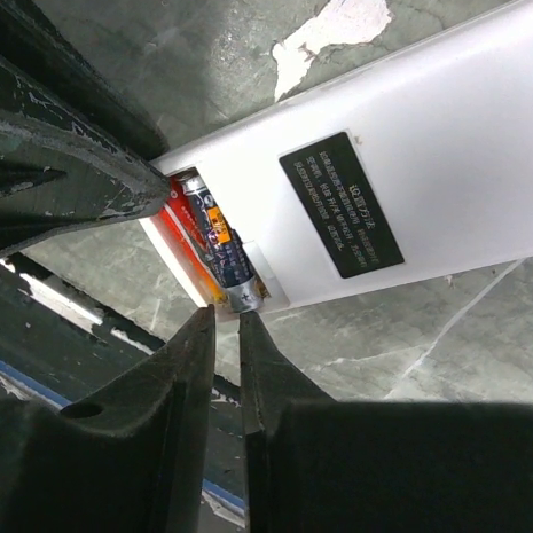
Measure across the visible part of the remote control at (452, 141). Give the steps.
Actual size ≈ 5.4 cm
Edges: (430, 38), (479, 268)
Apparent size = √((479 - 430)² + (268 - 38)²) = 235 px
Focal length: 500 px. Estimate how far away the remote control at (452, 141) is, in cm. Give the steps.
Distance from the camera = focal length · actual size / apparent size = 500 · 5.4 / 235 = 11.5 cm
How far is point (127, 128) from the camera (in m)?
0.123
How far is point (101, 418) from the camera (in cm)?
6.8
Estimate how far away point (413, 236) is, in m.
0.119
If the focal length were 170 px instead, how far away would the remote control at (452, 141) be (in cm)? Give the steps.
Distance from the camera = focal length · actual size / apparent size = 170 · 5.4 / 235 = 3.9 cm
